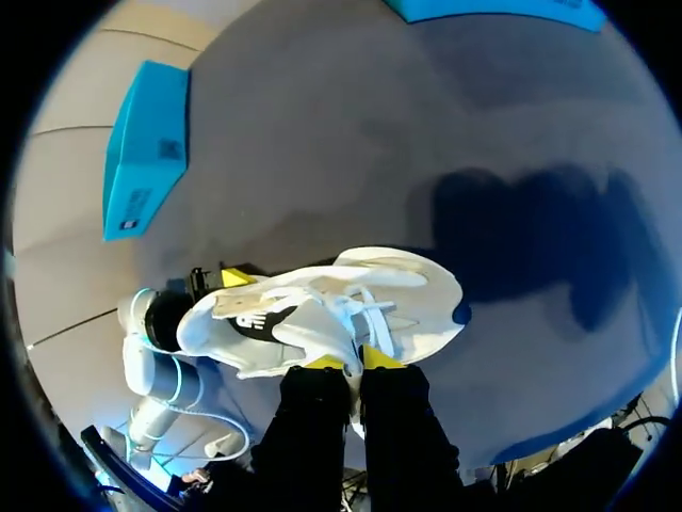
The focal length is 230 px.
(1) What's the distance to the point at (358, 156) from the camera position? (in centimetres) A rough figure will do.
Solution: 20 cm or so.
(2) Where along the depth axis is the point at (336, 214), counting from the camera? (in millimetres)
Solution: Its depth is about 215 mm.
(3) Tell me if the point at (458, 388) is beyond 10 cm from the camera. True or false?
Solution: True.
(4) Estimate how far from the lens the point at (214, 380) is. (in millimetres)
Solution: Around 402 mm.
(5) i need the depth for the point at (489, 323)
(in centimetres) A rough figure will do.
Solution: Roughly 18 cm.
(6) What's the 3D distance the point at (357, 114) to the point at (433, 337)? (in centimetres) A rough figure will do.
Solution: I get 21 cm.
